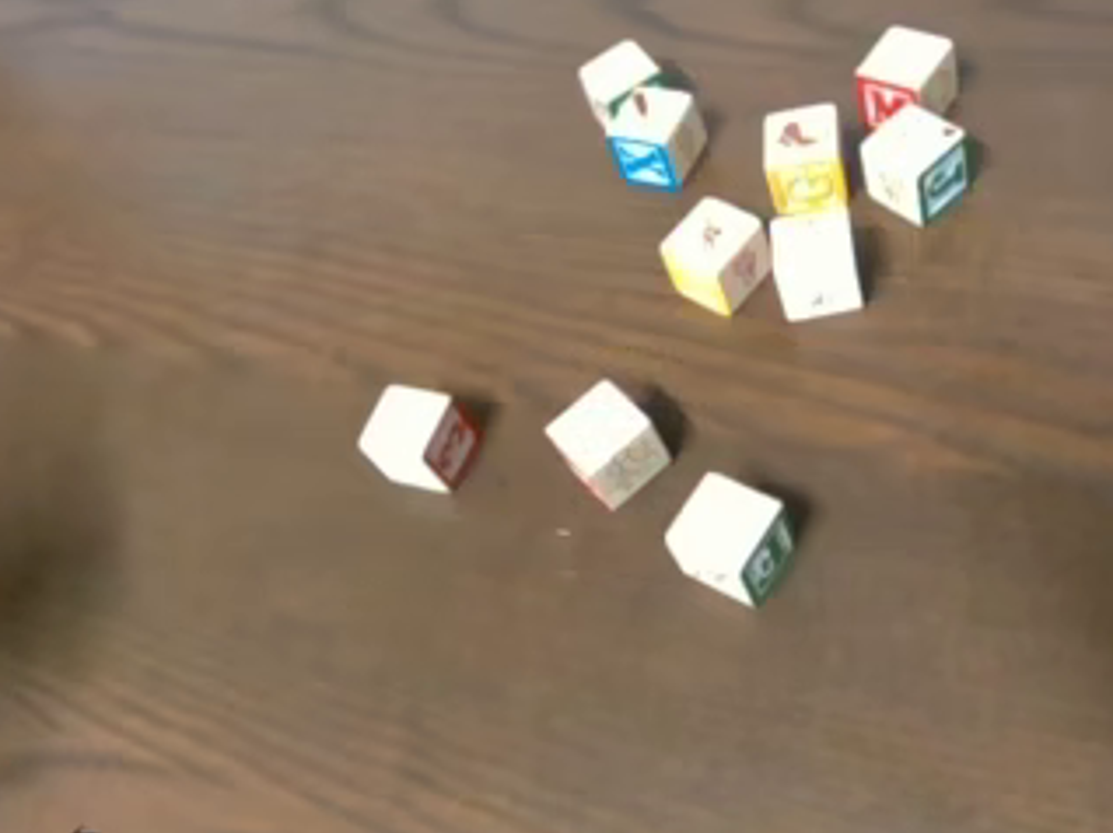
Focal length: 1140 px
Q1. If this image were projected onto a thin screen and watched from in front of the screen, would the number-one block at (421, 439) appear to the left or right of the pale cube at (726, 533)?
A1. Left.

Q2. Claim one: the number-one block at (421, 439) sits left of the pale cube at (726, 533). Claim two: the number-one block at (421, 439) sits right of the pale cube at (726, 533). Which claim is true, the second claim or the first claim?
A2. The first claim.

